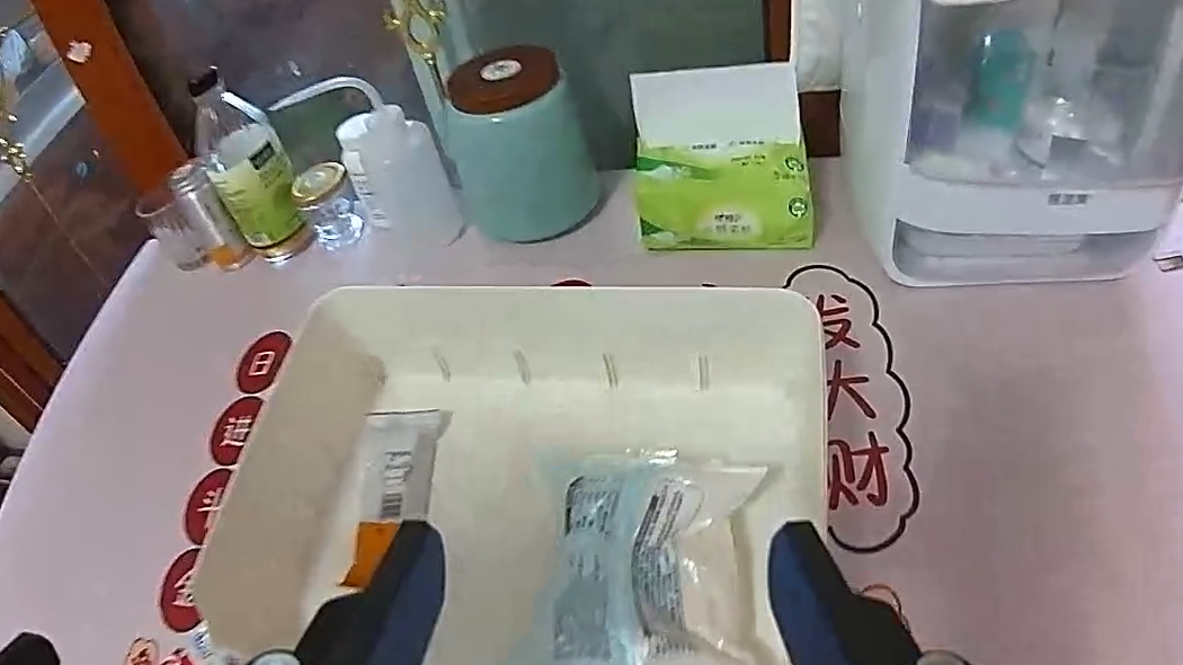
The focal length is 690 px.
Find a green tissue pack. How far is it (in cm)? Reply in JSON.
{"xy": [722, 194], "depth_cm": 47.2}
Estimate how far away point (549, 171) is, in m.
0.50
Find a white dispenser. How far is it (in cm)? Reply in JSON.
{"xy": [1021, 76], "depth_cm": 33.1}
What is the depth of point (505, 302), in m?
0.41
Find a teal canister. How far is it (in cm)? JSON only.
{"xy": [519, 154], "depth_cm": 48.6}
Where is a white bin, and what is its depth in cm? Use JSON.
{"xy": [570, 307], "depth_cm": 39.9}
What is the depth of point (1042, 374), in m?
0.40
